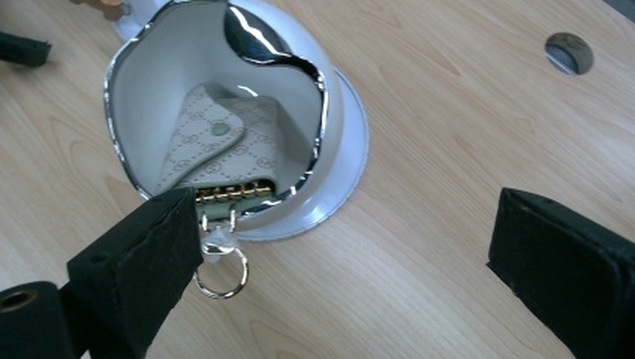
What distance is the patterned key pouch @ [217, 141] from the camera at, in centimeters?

Close to 18 cm.

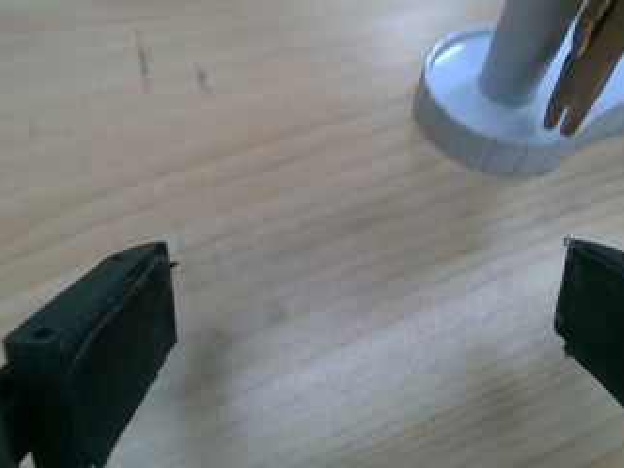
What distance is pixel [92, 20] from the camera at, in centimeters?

Close to 18 cm.

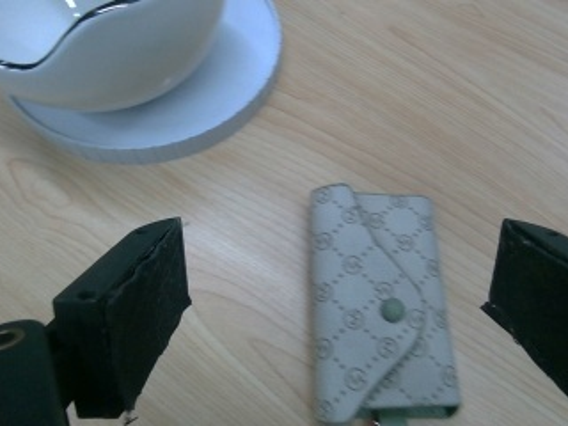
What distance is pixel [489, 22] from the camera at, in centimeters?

Close to 28 cm.

